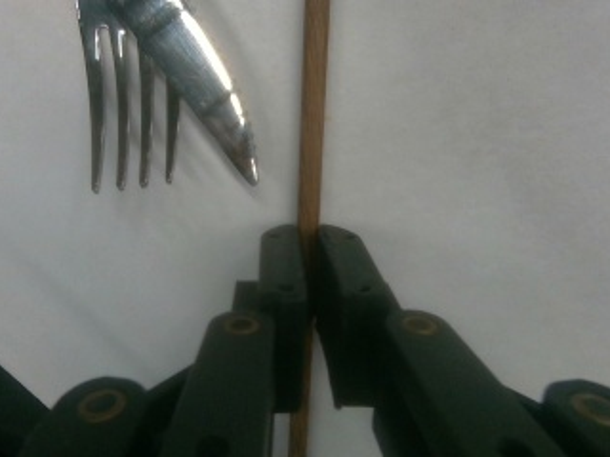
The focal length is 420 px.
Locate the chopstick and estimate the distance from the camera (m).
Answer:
(315, 115), 0.103 m

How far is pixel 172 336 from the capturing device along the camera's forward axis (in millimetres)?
111

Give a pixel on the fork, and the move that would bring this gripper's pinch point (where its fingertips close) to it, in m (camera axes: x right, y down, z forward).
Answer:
[124,105], offset (-0.044, -0.037, -0.013)

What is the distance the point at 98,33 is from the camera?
96mm

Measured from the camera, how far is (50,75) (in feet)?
0.32

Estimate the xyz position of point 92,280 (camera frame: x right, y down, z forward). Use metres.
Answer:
(-0.057, 0.014, 0.107)

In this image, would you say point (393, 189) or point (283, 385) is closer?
point (283, 385)

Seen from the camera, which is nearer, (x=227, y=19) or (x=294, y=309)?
(x=294, y=309)

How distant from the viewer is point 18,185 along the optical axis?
0.333 feet

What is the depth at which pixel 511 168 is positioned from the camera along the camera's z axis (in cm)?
11.0

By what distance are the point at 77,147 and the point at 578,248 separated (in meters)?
0.13

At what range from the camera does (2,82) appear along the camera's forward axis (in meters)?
0.10

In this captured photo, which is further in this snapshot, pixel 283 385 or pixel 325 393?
pixel 325 393

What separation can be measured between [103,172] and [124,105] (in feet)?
0.06

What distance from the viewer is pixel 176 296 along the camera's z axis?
0.359 ft

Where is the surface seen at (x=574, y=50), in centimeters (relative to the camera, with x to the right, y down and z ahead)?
(6.6, -4.4, 10.6)

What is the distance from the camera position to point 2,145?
0.327 feet

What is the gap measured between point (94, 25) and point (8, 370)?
96 millimetres

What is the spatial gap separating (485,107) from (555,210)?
3.3cm
